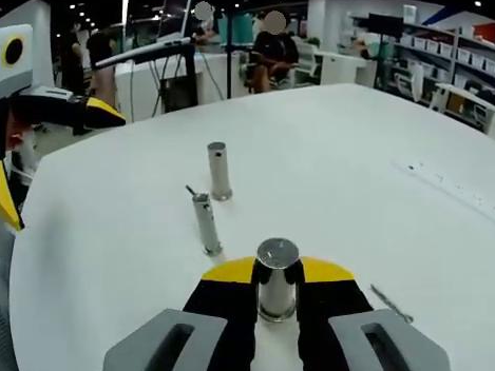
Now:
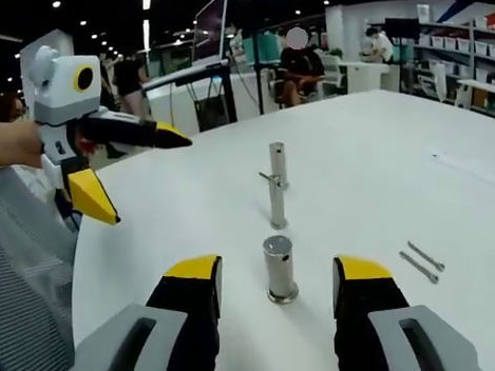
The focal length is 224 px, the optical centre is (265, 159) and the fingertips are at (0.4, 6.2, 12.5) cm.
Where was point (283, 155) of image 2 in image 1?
[224, 159]
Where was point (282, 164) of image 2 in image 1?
[222, 170]
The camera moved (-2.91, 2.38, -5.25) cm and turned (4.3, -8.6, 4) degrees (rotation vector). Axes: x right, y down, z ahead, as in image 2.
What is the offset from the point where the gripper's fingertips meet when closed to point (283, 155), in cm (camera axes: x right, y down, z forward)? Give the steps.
Match in image 1: (224, 159)
Lens distortion: small
Corrected for the turn = (224, 159) rotated by (-4.3, 8.6, -4) degrees = (259, 177)
Parallax in x = 259 - 283 = -24 px
Pixels from centre = 259 - 265 = -6 px
Depth = (focal length * move right - pixels from centre * move ahead) / parallax = (224 * (-2.91) - (-6) * (-5.25)) / (-24) = (-651.84 - 31.5) / (-24) = -683.34 / (-24) = 28.5 cm
Right of the camera = (x - centre x) * depth / focal length = (283 - 265) * 28.5 / 224 = 2.3 cm
Down from the camera = (y - centre y) * depth / focal length = (155 - 159) * 28.5 / 224 = -0.5 cm
From the fingertips = (right, down, depth) - fingertips = (2.3, -0.5, 28.5) - (0.4, 6.2, 12.5) = (1.9, -6.7, 16.0) cm
Between the fingers? no
